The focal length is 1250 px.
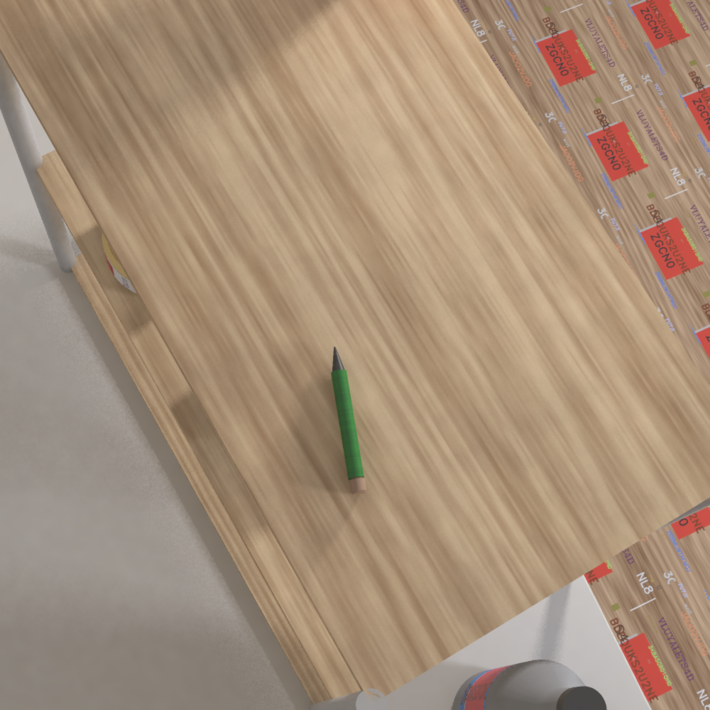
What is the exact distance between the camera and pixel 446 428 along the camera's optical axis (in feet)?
2.366

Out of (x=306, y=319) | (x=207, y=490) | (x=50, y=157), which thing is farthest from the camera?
(x=207, y=490)

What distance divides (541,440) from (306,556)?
152mm

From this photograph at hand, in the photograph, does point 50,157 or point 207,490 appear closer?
point 50,157

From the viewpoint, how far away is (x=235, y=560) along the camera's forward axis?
112.3cm

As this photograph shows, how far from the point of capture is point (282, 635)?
3.636 ft

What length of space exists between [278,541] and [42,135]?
2.231 ft

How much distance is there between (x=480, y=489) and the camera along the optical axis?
713 mm

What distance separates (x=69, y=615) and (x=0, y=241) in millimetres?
363

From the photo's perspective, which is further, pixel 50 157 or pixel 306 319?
pixel 50 157

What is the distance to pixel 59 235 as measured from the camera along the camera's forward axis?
1.108 metres

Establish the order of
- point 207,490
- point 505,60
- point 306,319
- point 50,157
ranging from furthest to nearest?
point 505,60
point 207,490
point 50,157
point 306,319

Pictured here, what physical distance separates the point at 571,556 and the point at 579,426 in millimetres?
76

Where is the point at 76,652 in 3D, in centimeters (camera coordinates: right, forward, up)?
(-24.5, 109.9, -26.1)

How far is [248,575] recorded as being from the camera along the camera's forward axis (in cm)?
112.0

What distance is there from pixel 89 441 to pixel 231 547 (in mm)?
165

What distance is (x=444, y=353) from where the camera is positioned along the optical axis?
73.4 centimetres

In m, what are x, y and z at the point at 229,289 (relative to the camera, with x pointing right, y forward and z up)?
(-0.073, 0.733, 0.038)

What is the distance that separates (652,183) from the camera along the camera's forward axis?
218.9cm

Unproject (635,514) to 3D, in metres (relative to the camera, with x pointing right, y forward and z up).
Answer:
(0.161, 0.717, -0.091)

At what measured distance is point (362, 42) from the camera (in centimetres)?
78.7

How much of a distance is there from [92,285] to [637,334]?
60.5 cm
